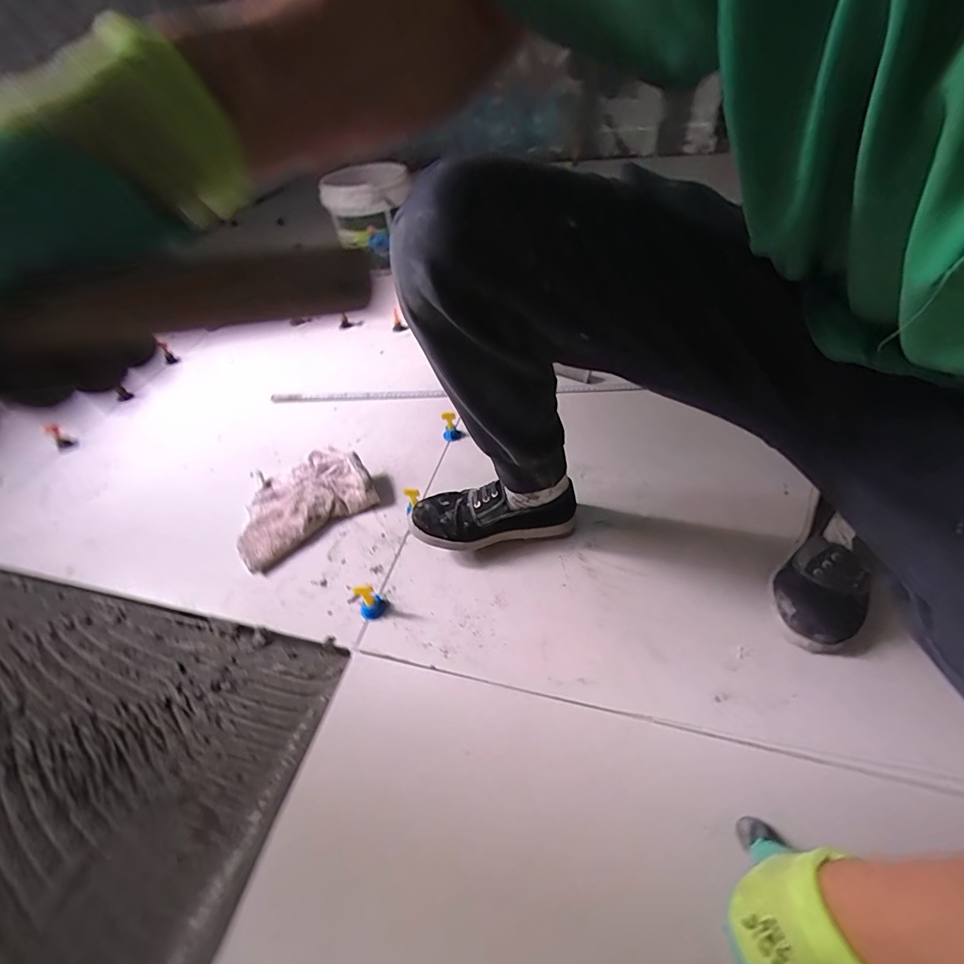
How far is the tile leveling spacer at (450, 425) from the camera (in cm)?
84.6
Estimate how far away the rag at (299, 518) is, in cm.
75.6
